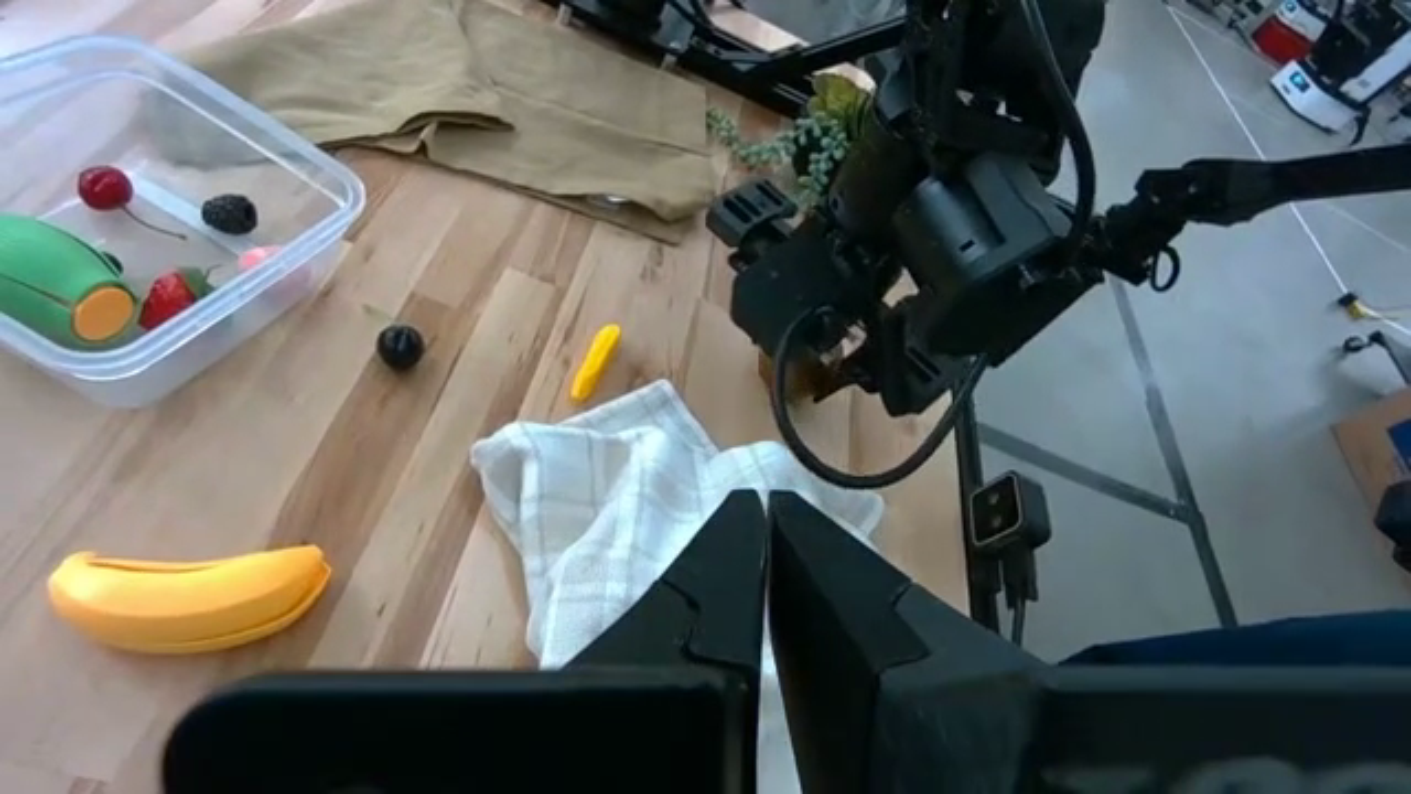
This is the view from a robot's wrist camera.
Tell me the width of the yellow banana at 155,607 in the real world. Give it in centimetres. 3.5 cm.
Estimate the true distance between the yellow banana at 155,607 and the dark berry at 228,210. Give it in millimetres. 231 mm.
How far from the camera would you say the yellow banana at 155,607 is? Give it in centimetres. 27.8 cm.
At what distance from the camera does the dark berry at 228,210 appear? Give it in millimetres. 400 mm.
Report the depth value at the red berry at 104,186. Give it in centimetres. 37.9 cm.
